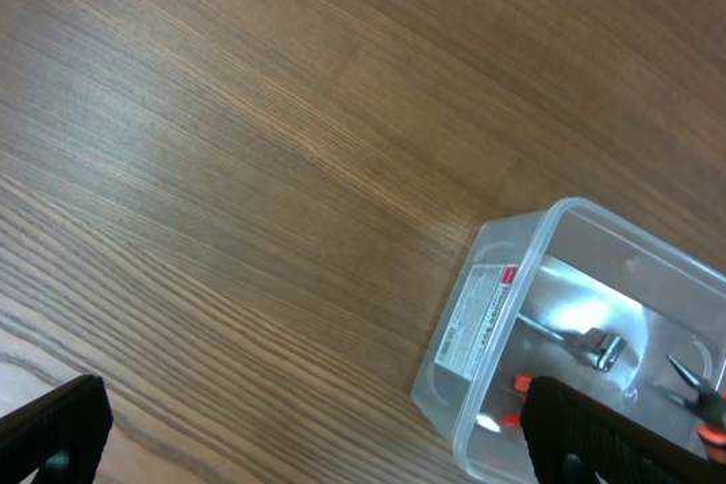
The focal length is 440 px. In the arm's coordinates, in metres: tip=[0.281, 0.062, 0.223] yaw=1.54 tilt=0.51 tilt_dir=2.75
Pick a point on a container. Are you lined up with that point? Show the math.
Container: pixel (567, 268)
Where the gripper would land: (257, 292)
Error right in the image ≈ 0.266 m
Error up in the image ≈ 0.017 m
Image right, in the arm's axes = (cos(yaw), sin(yaw)) = (cos(1.54), sin(1.54)) = (0.031, 1.000)
Image up, in the arm's axes = (-sin(yaw), cos(yaw)) = (-1.000, 0.031)
Move = error right · image right + error up · image up = 0.266 · (0.031, 1.000) + 0.017 · (-1.000, 0.031) = (-0.009, 0.267) m
Goal = tip + move = (0.281, 0.062) + (-0.009, 0.267) = (0.272, 0.329) m
Length of the move = √((-0.009)² + 0.267²) = 0.267 m
Lined up (within 0.02 m)? 0.267 ≥ 0.02, so no
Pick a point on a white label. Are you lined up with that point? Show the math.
White label: pixel (479, 302)
Where the gripper would land: (257, 292)
Error right in the image ≈ 0.150 m
Error up in the image ≈ -0.003 m
Image right, in the arm's axes = (cos(yaw), sin(yaw)) = (cos(1.54), sin(1.54)) = (0.031, 1.000)
Image up, in the arm's axes = (-sin(yaw), cos(yaw)) = (-1.000, 0.031)
Move = error right · image right + error up · image up = 0.150 · (0.031, 1.000) + (-0.003) · (-1.000, 0.031) = (0.008, 0.150) m
Goal = tip + move = (0.281, 0.062) + (0.008, 0.150) = (0.289, 0.212) m
Length of the move = √(0.008² + 0.150²) = 0.150 m
Lined up (within 0.02 m)? 0.150 ≥ 0.02, so no
